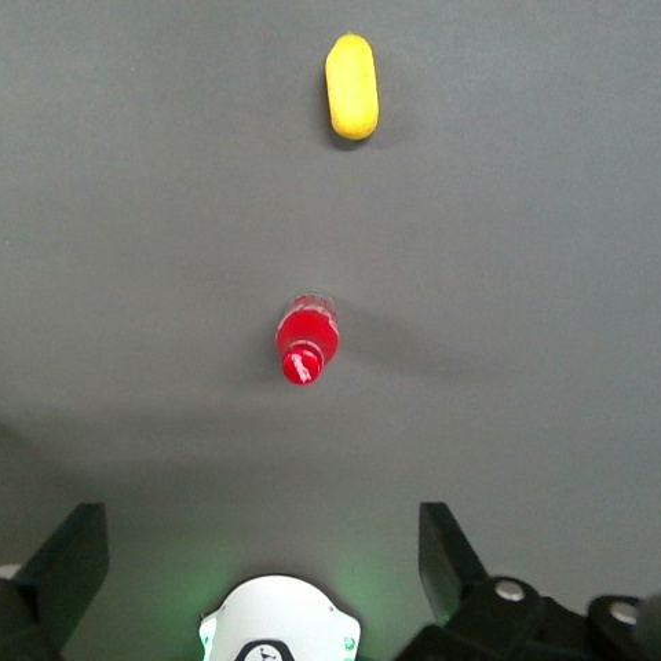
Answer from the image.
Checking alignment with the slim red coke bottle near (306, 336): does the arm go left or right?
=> Right.
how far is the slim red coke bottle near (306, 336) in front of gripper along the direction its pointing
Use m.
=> Something like 0.248 metres.
